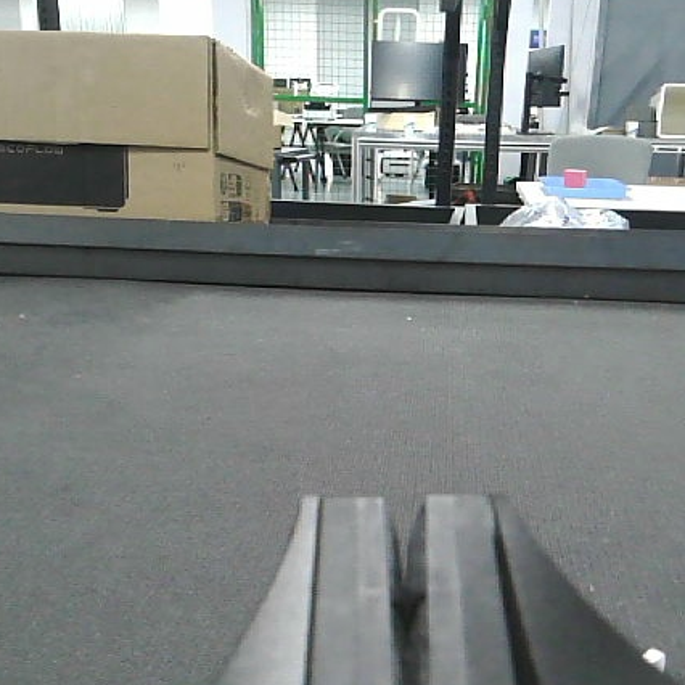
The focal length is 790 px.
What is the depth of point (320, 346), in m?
0.76
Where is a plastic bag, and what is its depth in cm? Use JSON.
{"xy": [552, 213], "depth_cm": 164.3}
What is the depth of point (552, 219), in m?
1.56
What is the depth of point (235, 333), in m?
0.79
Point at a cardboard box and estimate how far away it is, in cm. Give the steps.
Position in the image: (105, 124)
Endpoints: (76, 212), (83, 34)
Span in pixels = sqrt((83 - 76)^2 + (212 - 34)^2) = 178 px
Physical span ≈ 20.5 cm
Distance = focal length * physical span / span in pixels = 790 * 20.5 / 178 = 91.0 cm
